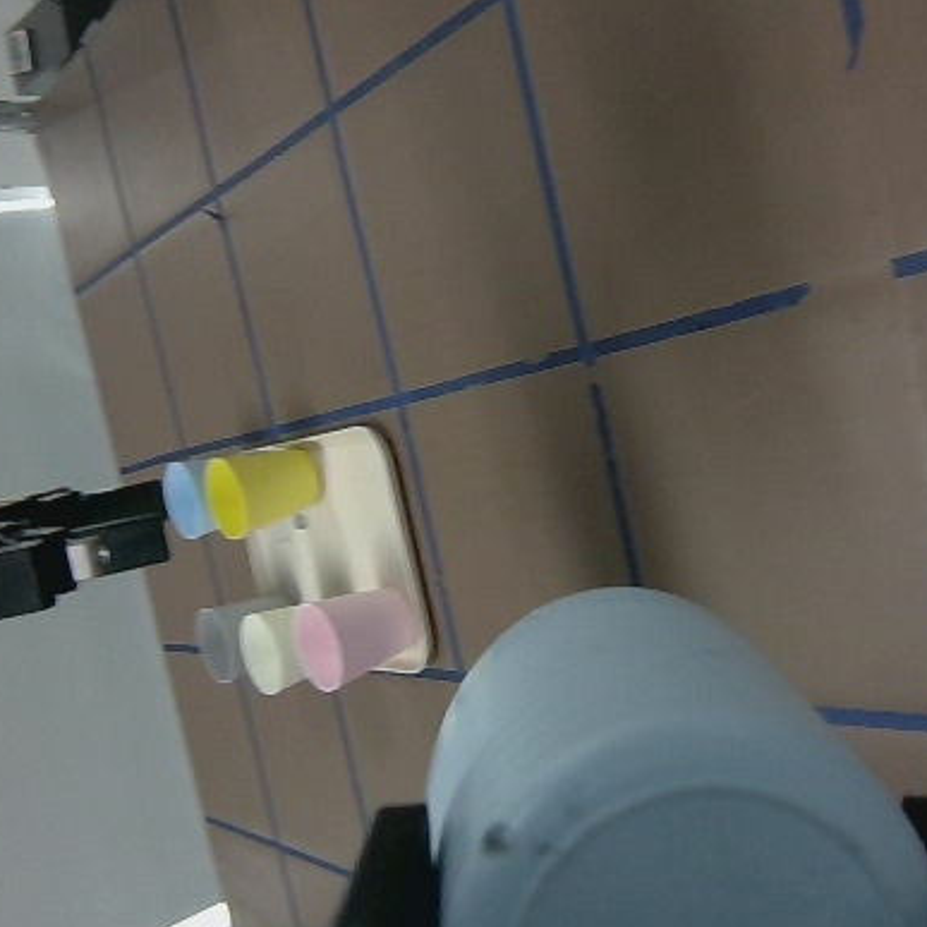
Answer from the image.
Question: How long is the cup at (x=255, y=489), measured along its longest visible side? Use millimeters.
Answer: 108 millimeters

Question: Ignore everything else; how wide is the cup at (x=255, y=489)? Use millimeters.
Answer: 63 millimeters

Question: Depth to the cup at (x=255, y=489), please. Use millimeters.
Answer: 995 millimeters

